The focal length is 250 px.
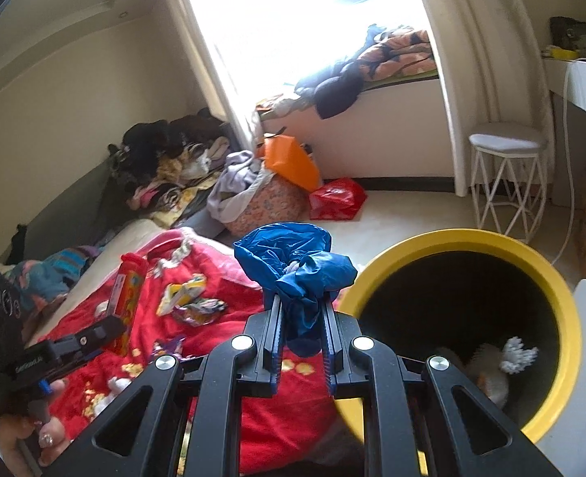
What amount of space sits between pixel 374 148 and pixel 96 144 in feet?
7.88

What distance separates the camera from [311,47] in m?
1.47

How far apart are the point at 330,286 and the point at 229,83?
6.305 feet

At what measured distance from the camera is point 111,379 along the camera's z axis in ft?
0.91

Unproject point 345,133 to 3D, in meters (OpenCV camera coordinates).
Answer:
(0.317, -0.641, 1.409)

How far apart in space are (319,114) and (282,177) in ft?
1.52

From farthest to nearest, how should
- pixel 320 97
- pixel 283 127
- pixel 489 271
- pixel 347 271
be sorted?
pixel 283 127 > pixel 320 97 > pixel 489 271 > pixel 347 271

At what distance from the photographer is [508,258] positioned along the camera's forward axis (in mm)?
209

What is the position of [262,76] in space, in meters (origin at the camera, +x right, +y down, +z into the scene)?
(-0.272, -1.369, 1.788)

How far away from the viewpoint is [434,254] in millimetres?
265

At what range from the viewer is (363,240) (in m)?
1.22

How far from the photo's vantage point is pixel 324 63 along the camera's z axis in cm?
124.7

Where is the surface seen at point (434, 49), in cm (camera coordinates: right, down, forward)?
(53.7, -72.8, 63.4)

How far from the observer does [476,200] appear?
84.3 centimetres

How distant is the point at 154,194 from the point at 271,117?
1027 mm

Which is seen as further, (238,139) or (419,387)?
(238,139)

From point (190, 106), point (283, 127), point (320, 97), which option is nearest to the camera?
point (320, 97)

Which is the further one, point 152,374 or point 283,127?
point 283,127

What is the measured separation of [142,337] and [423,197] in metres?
1.42

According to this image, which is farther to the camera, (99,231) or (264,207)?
(99,231)

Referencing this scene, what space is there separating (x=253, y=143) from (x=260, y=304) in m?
1.67

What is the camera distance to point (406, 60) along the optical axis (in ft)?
2.90

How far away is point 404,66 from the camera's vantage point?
913mm
